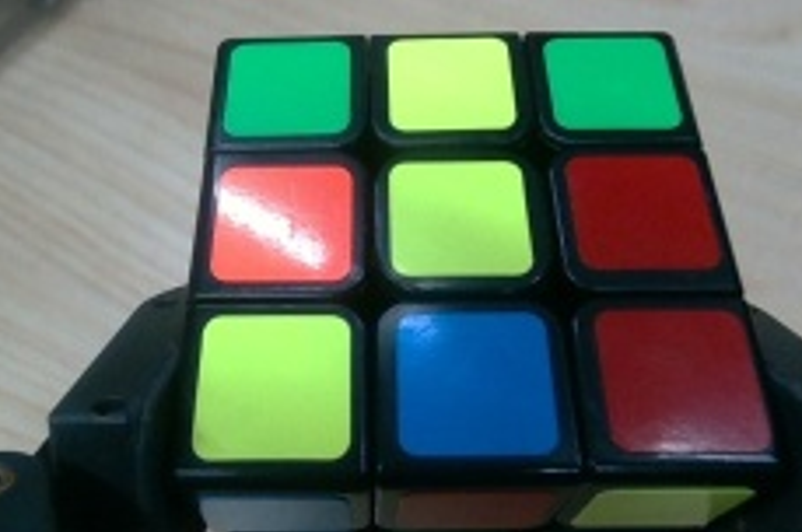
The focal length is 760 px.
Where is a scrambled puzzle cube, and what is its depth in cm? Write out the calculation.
Position in the image: (474, 236)
Edges: (190, 306), (744, 306)
Size in pixels = 744 - 190 = 554 px
Physical size ≈ 5.6 cm
Distance from the camera = focal length * physical size / size in pixels = 760 * 5.6 / 554 = 7.7 cm
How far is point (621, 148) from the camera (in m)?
0.085
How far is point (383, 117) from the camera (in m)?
0.088
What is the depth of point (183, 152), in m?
0.214
